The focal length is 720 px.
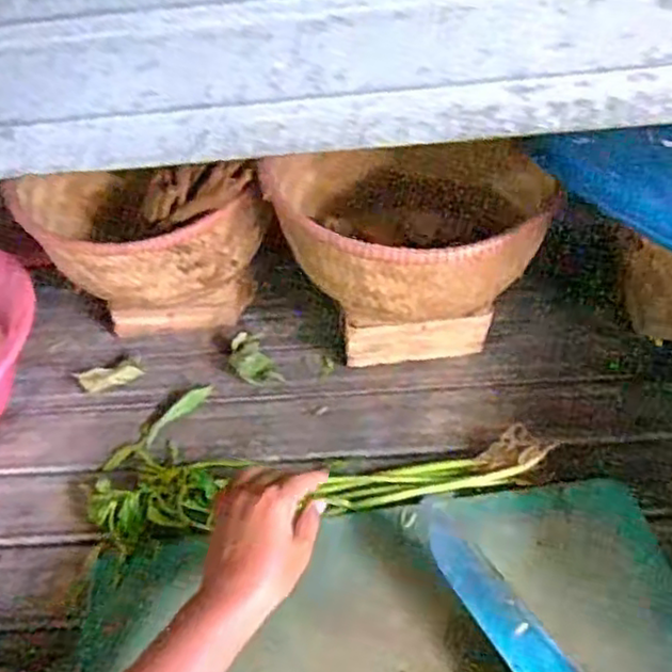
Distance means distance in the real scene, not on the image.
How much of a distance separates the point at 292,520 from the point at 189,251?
0.264m

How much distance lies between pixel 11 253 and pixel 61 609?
38.0cm

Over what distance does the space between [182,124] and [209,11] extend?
4.2 cm

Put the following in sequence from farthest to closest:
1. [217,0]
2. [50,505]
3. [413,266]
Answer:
[50,505], [413,266], [217,0]

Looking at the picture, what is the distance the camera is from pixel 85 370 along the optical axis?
0.777 metres

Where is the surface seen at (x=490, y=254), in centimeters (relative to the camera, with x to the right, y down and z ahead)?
(12.0, -6.4, 56.2)

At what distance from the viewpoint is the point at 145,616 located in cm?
55.7

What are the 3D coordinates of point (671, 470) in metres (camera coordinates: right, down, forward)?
(0.280, 0.113, 0.601)

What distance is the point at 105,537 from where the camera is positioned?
60.9 cm

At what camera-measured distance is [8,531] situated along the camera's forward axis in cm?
65.2

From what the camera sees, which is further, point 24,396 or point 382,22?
point 24,396

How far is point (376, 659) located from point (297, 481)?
13.7cm

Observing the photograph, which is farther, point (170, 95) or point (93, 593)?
point (93, 593)

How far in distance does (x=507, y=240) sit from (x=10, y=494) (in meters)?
0.505

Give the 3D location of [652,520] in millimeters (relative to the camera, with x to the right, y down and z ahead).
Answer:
(255, 148, 581)

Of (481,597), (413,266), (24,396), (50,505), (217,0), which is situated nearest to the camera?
(217,0)

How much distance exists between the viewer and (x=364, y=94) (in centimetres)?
26.1

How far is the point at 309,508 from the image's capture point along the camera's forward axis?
559 mm

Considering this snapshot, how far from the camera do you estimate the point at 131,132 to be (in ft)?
0.892

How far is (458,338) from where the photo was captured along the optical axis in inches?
28.86

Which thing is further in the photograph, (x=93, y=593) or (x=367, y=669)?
(x=93, y=593)

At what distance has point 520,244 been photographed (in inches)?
23.28

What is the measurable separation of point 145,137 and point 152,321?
0.570 metres
